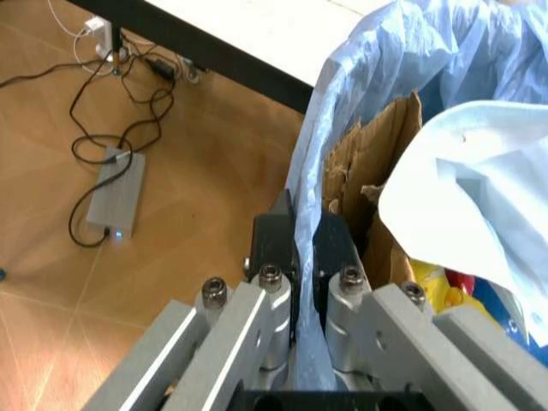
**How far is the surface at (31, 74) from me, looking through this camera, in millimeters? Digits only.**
1090

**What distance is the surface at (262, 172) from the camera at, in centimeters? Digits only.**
131.3

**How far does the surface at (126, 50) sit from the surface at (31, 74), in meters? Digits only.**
0.362

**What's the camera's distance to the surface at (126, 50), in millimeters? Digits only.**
1252

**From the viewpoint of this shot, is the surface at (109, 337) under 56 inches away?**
Yes.

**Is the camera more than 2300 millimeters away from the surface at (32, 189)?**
No.

